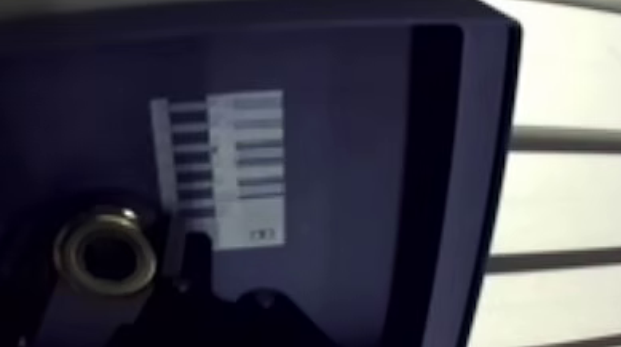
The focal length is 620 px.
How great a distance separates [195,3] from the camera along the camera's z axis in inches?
5.98

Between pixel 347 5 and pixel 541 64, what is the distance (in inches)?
2.90

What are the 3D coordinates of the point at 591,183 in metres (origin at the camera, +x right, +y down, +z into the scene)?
(0.104, 0.003, 0.208)

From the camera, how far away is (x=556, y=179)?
8.02 inches

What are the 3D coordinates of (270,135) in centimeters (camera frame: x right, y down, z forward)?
(-1.1, -1.1, 16.9)

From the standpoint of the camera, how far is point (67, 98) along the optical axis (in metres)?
0.15

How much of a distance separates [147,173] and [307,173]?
45 millimetres

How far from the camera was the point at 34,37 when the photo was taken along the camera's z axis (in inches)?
5.24

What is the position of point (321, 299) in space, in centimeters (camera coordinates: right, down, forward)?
(0.4, 4.1, 20.0)

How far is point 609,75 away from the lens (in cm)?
18.7

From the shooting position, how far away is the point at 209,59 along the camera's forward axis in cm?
15.6

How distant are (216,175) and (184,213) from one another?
0.02 metres

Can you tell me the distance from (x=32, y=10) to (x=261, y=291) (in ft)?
0.31

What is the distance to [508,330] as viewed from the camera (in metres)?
0.23

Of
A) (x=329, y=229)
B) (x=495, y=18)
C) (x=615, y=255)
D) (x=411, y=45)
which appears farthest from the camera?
(x=615, y=255)

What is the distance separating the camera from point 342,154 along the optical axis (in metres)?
0.18

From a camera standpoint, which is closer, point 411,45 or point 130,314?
point 411,45

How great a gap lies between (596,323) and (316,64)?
179 millimetres

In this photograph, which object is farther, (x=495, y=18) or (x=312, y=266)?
(x=312, y=266)

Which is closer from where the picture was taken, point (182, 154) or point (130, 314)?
point (182, 154)

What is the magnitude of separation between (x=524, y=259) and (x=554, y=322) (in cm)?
4.1

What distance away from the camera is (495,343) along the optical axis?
0.24 m

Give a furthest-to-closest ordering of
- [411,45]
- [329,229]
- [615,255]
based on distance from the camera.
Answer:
[615,255] → [329,229] → [411,45]
